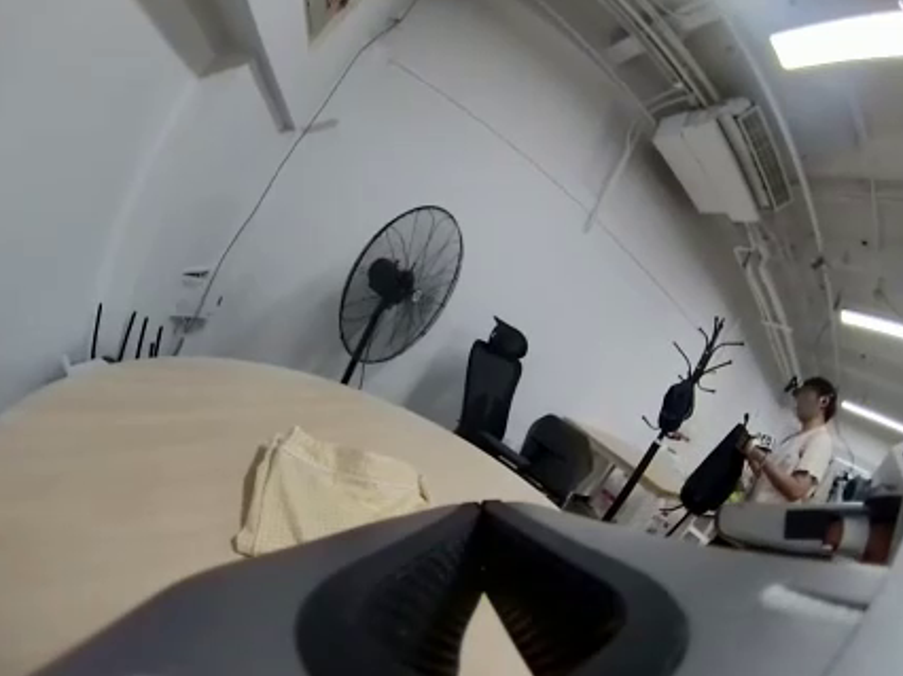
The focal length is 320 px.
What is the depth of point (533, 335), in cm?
218.4
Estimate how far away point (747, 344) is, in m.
3.469
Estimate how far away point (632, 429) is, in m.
2.943
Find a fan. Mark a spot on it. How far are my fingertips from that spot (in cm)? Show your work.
Where the fingertips would meet: at (495, 496), depth ≈ 11.0 cm
Fan: at (401, 285), depth ≈ 139.6 cm
Forward = object depth - fingertip depth = 139.6 - 11.0 = 128.6 cm
Right of the fingertips ≈ -33.0 cm
Down from the fingertips ≈ -34.4 cm
Straight-line distance = sqrt(forward^2 + right^2 + down^2) = sqrt(128.6^2 + (-33.0)^2 + (-34.4)^2) = 137.2 cm
